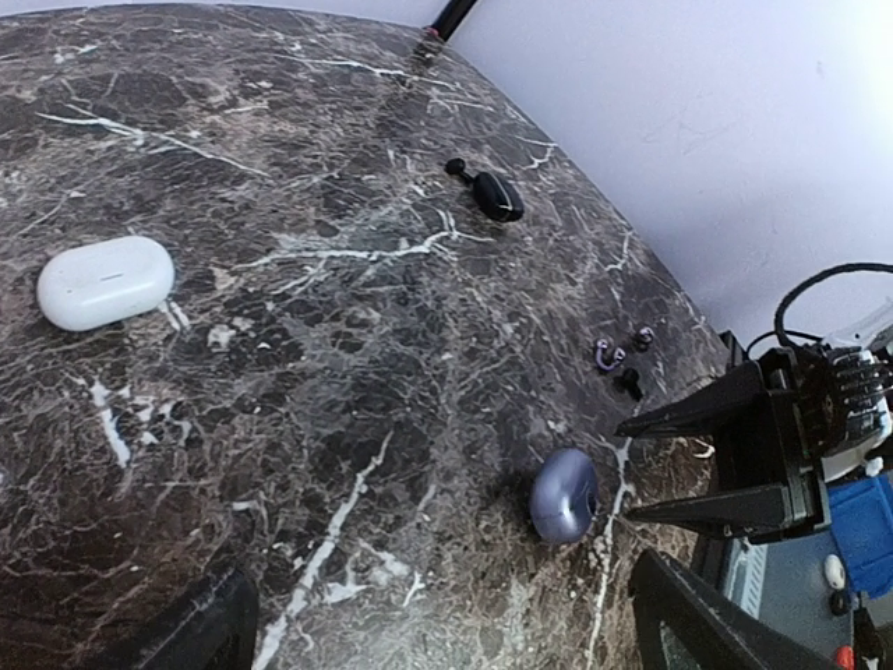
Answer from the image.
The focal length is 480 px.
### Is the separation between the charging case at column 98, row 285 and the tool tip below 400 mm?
Yes

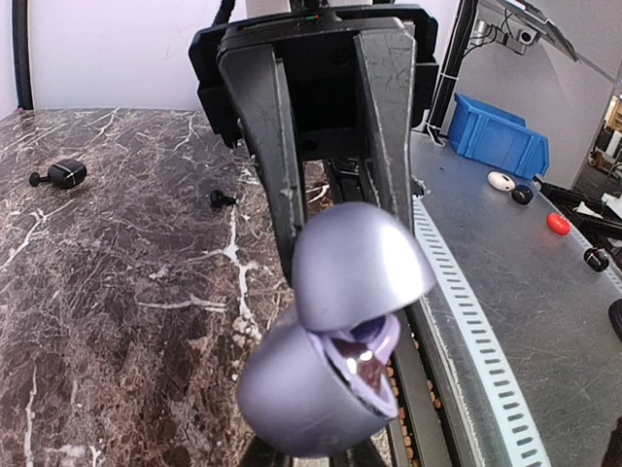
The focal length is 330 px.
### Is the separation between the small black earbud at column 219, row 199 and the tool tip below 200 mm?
No

